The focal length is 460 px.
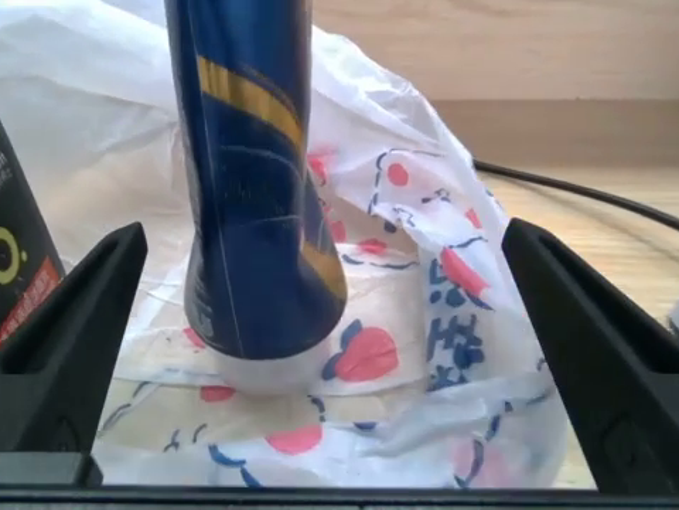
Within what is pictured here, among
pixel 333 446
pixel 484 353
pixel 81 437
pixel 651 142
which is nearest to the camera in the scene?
pixel 81 437

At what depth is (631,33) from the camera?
0.382m

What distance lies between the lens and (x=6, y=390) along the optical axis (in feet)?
0.218

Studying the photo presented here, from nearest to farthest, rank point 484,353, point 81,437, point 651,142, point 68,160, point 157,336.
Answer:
point 81,437, point 484,353, point 157,336, point 68,160, point 651,142

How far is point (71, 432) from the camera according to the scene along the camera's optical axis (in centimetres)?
7.5

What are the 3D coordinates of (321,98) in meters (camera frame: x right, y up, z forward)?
(-0.009, 0.077, 0.227)

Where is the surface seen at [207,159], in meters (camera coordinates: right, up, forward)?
(-0.032, 0.023, 0.109)

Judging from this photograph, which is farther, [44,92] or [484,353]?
[44,92]

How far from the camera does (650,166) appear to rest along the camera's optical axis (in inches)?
12.00

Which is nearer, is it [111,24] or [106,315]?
[106,315]

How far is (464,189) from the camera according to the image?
192 mm

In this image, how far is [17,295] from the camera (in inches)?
5.17

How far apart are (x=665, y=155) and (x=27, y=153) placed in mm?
377

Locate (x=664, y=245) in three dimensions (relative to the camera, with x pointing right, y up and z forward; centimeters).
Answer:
(15.4, 0.4, 23.6)

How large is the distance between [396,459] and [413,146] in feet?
0.457

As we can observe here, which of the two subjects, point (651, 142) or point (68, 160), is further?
point (651, 142)

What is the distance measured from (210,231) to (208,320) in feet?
0.103

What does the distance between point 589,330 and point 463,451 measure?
0.043 meters

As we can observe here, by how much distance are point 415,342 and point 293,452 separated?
0.067 meters

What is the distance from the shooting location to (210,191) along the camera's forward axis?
11.3 cm

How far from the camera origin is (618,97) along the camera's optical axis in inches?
16.12

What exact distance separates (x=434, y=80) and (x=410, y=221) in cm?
25.3

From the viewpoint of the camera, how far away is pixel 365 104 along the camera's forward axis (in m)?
0.220
